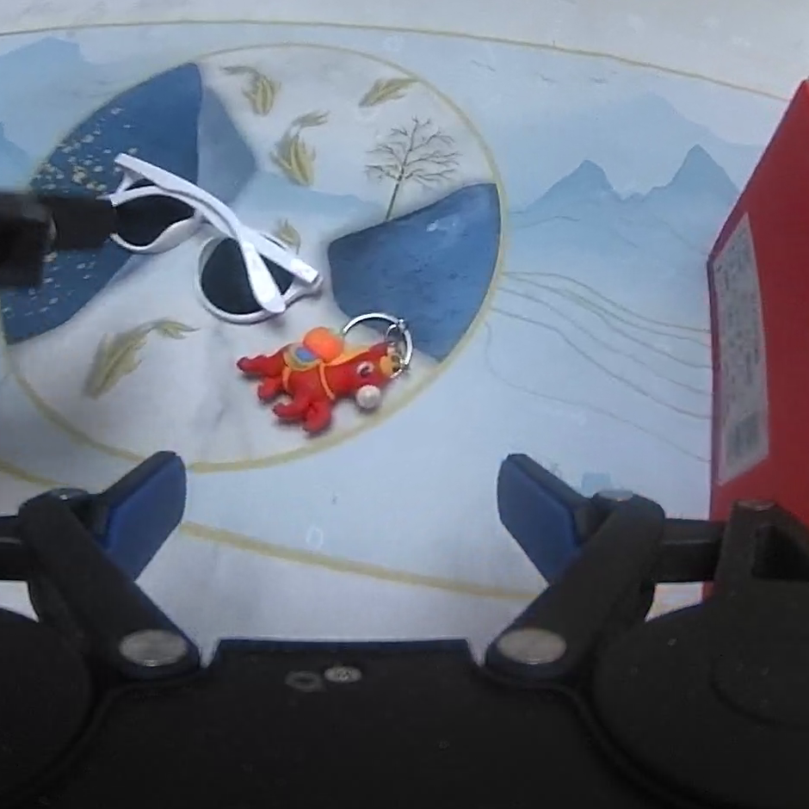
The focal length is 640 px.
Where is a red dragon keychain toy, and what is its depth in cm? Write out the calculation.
Location: (318, 369)
Edges: (264, 401), (412, 342)
Size in the image = √((412 − 264)² + (401 − 342)²) = 159 px
True size ≈ 6.3 cm
Distance from the camera = focal length × true size ÷ size in the image = 640 × 6.3 ÷ 159 = 25.4 cm
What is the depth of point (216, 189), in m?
0.304
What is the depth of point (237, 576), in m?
0.213
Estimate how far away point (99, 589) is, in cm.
6.6
